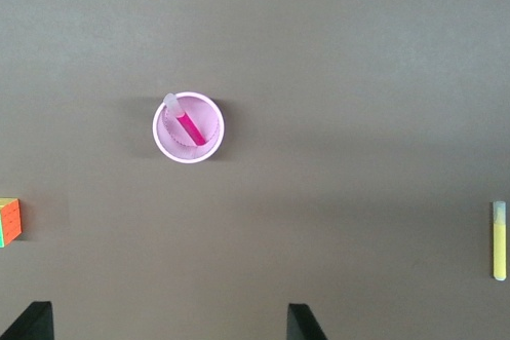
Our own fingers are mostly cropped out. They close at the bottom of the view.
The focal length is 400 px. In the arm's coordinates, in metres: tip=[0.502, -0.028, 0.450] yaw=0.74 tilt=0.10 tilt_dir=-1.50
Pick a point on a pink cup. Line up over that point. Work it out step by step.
Pink cup: pixel (200, 114)
Spot straight below the gripper: (208, 168)
Gap right in the picture ≈ -0.009 m
Gap up in the picture ≈ 0.083 m
Picture right, in the arm's axes = (cos(yaw), sin(yaw)) = (cos(0.74), sin(0.74)) = (0.738, 0.674)
Picture up, in the arm's axes = (-sin(yaw), cos(yaw)) = (-0.674, 0.738)
Move = gap right × picture right + gap up × picture up = -0.009 × (0.738, 0.674) + 0.083 × (-0.674, 0.738) = (-0.063, 0.055) m
Target = tip + move = (0.502, -0.028) + (-0.063, 0.055) = (0.439, 0.027) m
Distance to move = √((-0.063)² + 0.055²) = 0.084 m
Lined up before moving (within 0.02 m)? 0.084 ≥ 0.02, so no
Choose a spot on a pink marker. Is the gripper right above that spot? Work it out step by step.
Pink marker: pixel (170, 101)
Spot straight below the gripper: (208, 168)
Gap right in the picture ≈ -0.040 m
Gap up in the picture ≈ 0.102 m
Picture right, in the arm's axes = (cos(yaw), sin(yaw)) = (cos(0.74), sin(0.74)) = (0.738, 0.674)
Picture up, in the arm's axes = (-sin(yaw), cos(yaw)) = (-0.674, 0.738)
Move = gap right × picture right + gap up × picture up = -0.040 × (0.738, 0.674) + 0.102 × (-0.674, 0.738) = (-0.098, 0.048) m
Target = tip + move = (0.502, -0.028) + (-0.098, 0.048) = (0.404, 0.020) m
Distance to move = √((-0.098)² + 0.048²) = 0.109 m
Lined up (within 0.02 m)? 0.109 ≥ 0.02, so no
